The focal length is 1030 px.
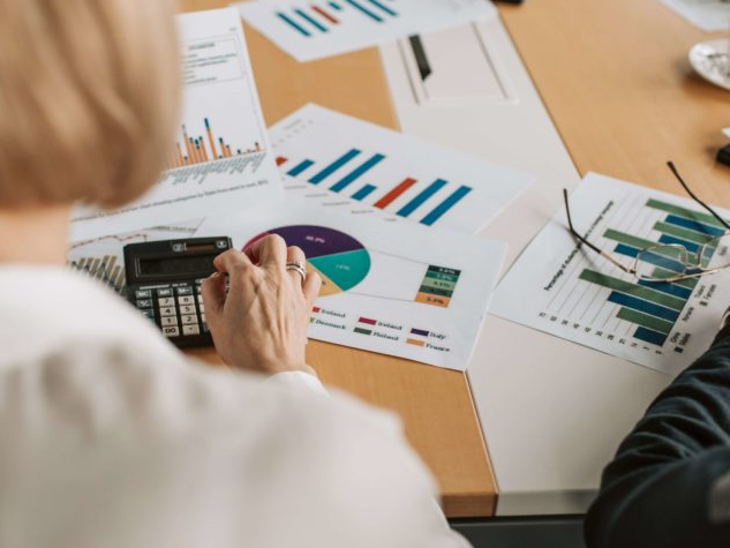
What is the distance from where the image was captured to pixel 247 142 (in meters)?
1.26

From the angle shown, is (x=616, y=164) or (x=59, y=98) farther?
(x=616, y=164)

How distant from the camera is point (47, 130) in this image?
50 centimetres

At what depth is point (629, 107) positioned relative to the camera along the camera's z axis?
1.41 meters

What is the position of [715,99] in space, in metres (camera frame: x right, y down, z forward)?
(0.48, -0.24, 1.43)

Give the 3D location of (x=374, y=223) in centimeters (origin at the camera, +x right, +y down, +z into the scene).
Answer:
(1, -6, 115)

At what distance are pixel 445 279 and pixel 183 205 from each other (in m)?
0.32

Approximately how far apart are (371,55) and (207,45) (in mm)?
254

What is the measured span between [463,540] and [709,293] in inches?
18.5

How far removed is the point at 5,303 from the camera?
52 centimetres

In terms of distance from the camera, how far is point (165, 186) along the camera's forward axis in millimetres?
1193

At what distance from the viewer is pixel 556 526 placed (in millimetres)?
909

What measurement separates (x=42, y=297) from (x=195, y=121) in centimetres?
78

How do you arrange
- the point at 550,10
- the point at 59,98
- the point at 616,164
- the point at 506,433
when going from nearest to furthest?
the point at 59,98 → the point at 506,433 → the point at 616,164 → the point at 550,10

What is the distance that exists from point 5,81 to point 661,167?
0.96 meters

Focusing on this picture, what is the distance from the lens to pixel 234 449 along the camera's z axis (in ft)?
1.68

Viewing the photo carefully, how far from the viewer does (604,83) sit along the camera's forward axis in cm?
147

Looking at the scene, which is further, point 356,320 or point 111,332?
point 356,320

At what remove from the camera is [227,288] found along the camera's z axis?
97cm

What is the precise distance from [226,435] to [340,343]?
0.49 meters

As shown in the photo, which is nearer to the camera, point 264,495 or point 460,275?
point 264,495

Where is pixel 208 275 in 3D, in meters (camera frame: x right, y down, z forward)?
(-0.16, 0.00, 1.02)

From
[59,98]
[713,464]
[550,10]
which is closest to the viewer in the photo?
[59,98]
